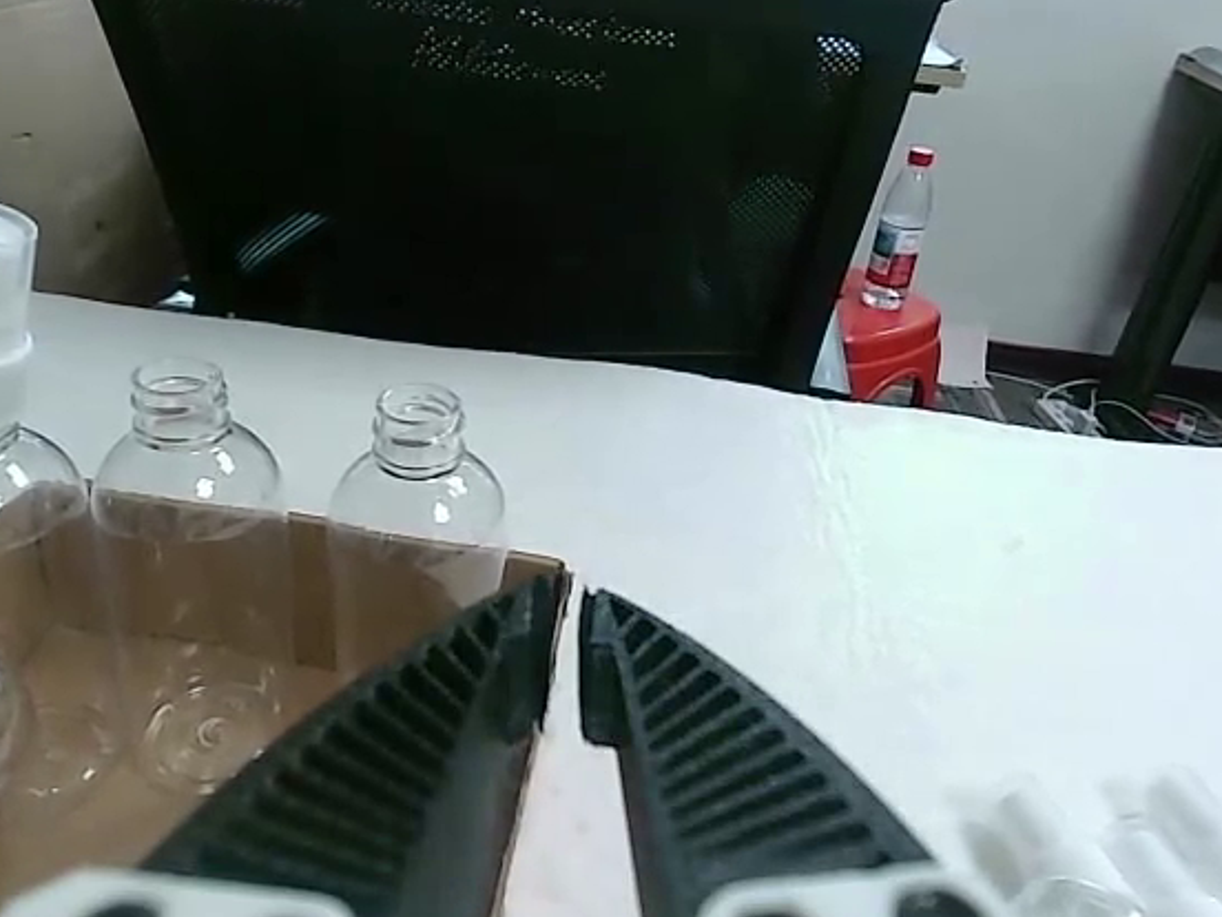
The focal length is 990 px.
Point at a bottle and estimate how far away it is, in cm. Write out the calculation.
Position in the image: (908, 198)
Opposite edges: (881, 308), (921, 147)
Span in pixels = √((921 − 881)² + (308 − 147)²) = 166 px
Real span ≈ 21.7 cm
Depth = focal length × real span ÷ span in pixels = 990 × 21.7 ÷ 166 = 129.4 cm
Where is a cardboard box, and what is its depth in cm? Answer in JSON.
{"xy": [122, 811], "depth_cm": 24.1}
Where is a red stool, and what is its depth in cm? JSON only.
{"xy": [888, 346], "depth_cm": 138.5}
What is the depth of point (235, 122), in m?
0.559
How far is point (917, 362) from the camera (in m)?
1.449
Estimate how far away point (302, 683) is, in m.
0.275
